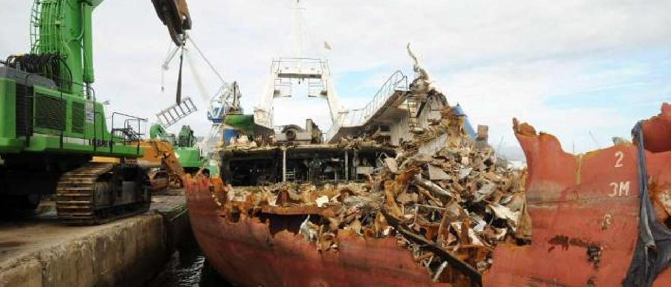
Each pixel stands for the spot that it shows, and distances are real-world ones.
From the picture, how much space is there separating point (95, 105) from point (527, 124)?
9440 millimetres

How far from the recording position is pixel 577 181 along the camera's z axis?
393cm

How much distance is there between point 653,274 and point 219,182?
8052mm

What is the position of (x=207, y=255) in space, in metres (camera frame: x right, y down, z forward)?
(-2.79, 2.44, 11.05)

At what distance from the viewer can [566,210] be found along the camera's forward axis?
13.0 ft

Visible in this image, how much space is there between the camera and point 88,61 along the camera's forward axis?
11.9 meters

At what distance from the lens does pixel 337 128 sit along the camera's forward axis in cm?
1741

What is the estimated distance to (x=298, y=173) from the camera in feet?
48.8

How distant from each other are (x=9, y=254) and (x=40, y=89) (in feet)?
11.4

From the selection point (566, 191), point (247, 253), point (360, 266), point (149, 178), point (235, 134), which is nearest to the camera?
point (566, 191)

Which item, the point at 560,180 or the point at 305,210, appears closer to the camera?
the point at 560,180

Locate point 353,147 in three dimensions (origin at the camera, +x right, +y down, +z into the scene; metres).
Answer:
(0.49, 0.12, 14.15)

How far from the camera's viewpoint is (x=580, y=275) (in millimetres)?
3814

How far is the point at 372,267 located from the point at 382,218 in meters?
0.84

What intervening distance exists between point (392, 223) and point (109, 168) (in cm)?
732

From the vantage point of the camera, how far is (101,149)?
1089cm

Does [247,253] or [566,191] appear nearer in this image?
[566,191]

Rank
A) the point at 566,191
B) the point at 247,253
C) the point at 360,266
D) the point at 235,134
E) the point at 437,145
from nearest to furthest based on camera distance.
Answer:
the point at 566,191, the point at 360,266, the point at 247,253, the point at 437,145, the point at 235,134

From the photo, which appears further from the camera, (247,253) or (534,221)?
(247,253)

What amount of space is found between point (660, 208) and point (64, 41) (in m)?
11.7

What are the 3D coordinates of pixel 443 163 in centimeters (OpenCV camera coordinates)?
(164, 31, 771)

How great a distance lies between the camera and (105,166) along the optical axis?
10898 mm

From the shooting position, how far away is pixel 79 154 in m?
11.0
